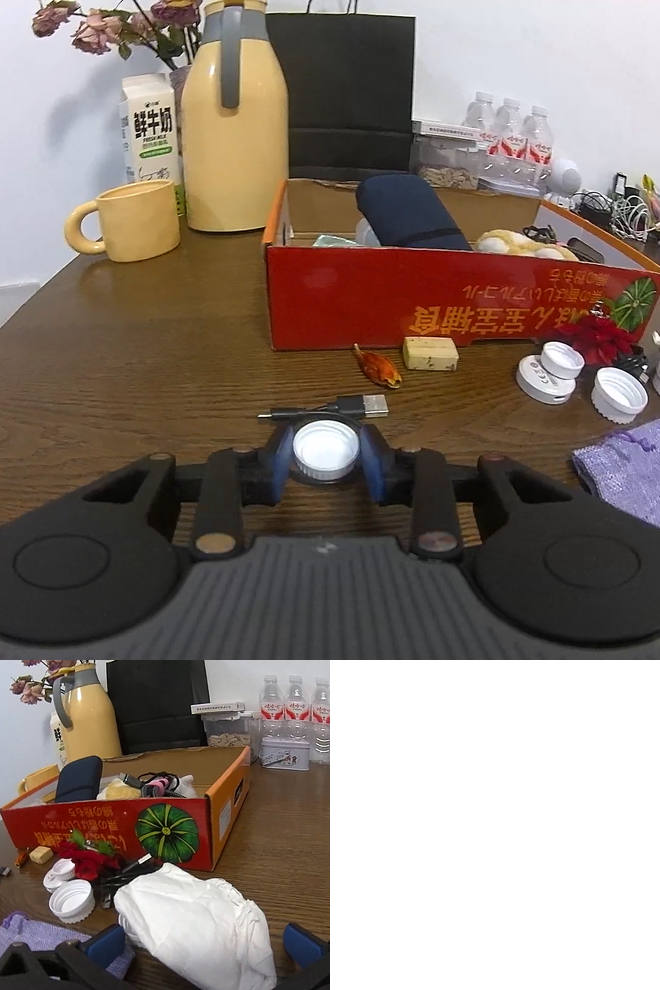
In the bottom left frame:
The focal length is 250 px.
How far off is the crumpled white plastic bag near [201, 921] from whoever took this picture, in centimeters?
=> about 11.1 centimeters
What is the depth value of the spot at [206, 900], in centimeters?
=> about 12.4 centimeters
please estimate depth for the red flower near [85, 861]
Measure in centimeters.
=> about 20.4 centimeters
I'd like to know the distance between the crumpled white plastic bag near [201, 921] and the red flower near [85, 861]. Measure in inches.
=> about 5.0 inches
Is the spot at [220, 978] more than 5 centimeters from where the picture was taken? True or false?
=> true
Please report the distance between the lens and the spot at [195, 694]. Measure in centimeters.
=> about 50.6 centimeters
